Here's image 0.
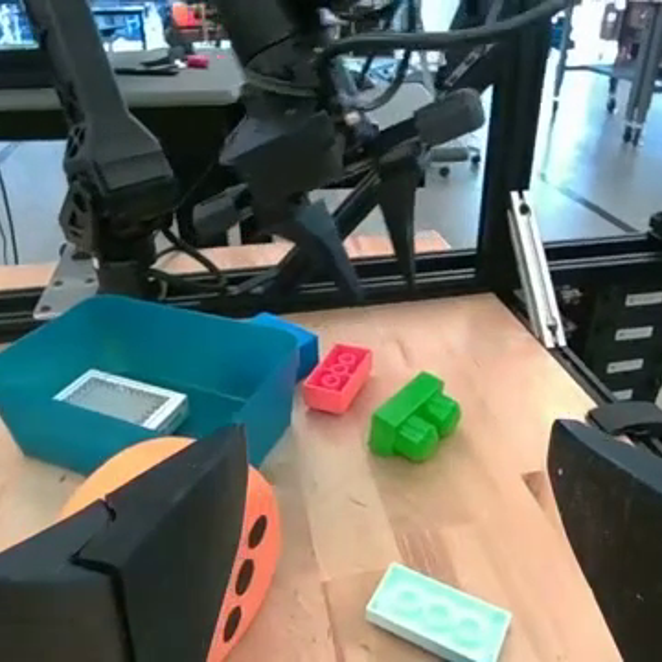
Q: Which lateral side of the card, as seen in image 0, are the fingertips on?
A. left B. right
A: B. right
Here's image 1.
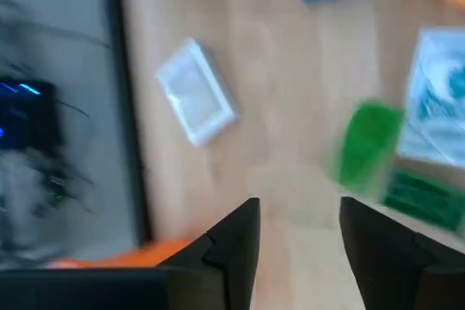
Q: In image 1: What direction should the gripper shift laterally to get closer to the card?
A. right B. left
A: A. right
